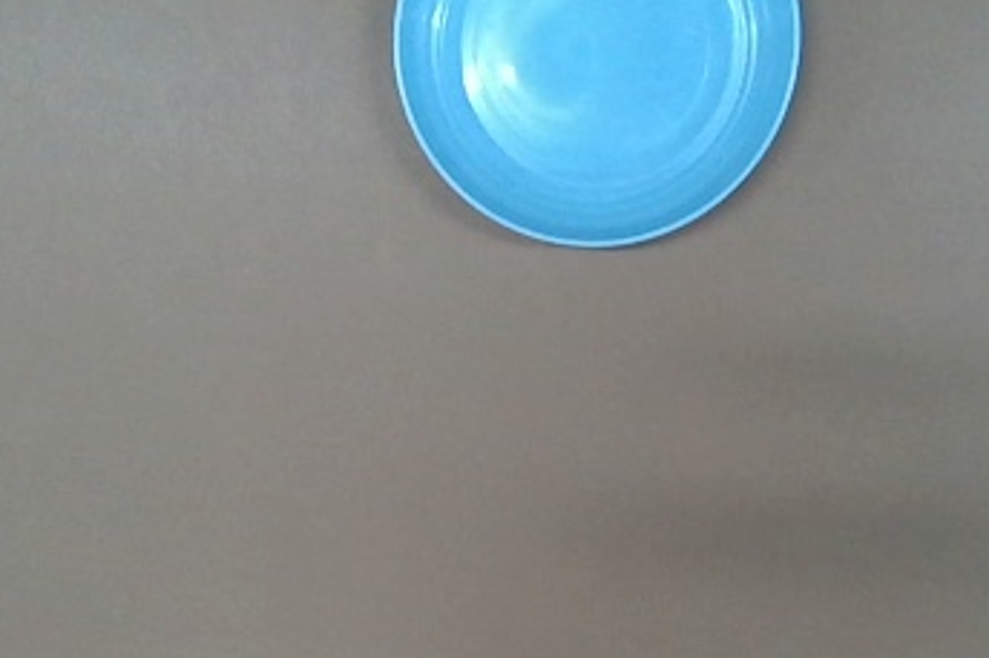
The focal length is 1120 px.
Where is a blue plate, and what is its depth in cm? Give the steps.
Location: (599, 38)
Endpoints: (392, 37), (803, 37)
Apparent size = 803 - 392 = 411 px
Physical size ≈ 20.2 cm
Depth = focal length × physical size / apparent size = 1120 × 20.2 / 411 = 55.0 cm
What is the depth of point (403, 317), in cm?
59.8
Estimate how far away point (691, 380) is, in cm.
59.9
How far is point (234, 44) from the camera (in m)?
0.58
